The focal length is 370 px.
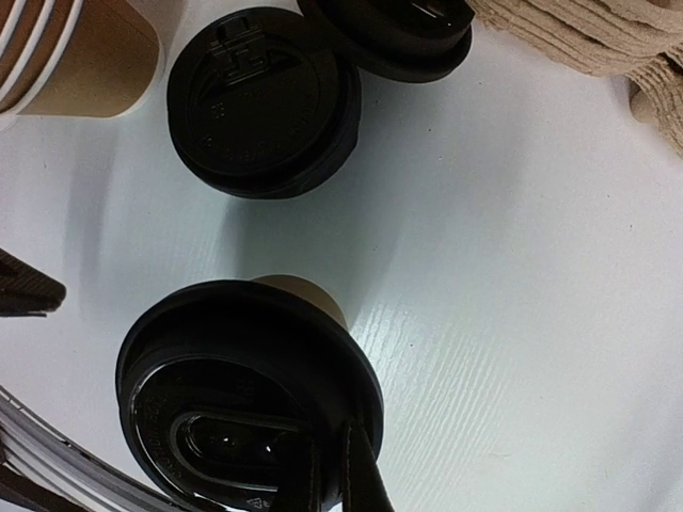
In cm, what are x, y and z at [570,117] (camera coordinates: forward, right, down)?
(16.2, 12.9, -7.6)

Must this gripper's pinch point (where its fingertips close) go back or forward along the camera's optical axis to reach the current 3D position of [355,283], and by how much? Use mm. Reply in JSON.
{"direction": "forward", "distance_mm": 97}

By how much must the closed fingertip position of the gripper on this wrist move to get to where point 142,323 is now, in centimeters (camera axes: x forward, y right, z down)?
(0.3, -5.5, -3.3)

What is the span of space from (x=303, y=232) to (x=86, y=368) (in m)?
0.199

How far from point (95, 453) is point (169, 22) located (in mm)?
341

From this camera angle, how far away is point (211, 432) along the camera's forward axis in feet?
0.303

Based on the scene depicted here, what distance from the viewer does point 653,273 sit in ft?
0.550

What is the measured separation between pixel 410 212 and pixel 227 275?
0.341 feet

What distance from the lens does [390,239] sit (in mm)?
185

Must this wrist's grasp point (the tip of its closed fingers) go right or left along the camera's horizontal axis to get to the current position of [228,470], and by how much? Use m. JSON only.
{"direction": "left", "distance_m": 0.030}

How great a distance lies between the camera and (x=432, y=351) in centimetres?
19.1

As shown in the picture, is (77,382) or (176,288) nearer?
(176,288)

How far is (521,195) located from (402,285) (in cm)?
7.9

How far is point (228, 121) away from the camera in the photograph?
144 mm

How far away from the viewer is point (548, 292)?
17.9 centimetres

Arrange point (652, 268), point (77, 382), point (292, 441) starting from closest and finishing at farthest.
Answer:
point (292, 441)
point (652, 268)
point (77, 382)

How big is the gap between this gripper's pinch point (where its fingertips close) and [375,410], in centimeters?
1.6

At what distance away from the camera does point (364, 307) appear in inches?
7.55

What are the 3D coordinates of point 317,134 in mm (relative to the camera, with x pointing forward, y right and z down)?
(140, -6, -48)

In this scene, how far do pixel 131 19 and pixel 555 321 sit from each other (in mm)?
280

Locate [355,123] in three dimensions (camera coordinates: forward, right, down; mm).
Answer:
(154, 10, -59)

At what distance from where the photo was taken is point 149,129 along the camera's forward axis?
0.190 meters

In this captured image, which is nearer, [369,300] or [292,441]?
[292,441]

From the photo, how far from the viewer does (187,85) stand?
142 mm

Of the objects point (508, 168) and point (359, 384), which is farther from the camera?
point (508, 168)

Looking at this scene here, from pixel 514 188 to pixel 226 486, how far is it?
18.3 centimetres

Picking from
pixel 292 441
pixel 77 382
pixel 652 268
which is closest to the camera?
pixel 292 441
